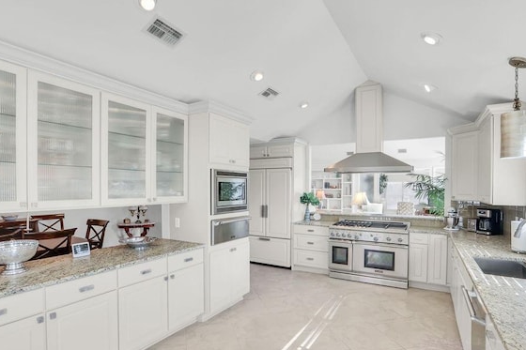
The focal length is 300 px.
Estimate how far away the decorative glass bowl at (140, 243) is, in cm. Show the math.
Edges: (120, 240), (156, 240)
Actual size ≈ 34.9 cm
Size in pixels = 156 - 120 = 36 px
Distance from the camera = focal length · actual size / size in pixels = 300 · 34.9 / 36 = 290.8 cm
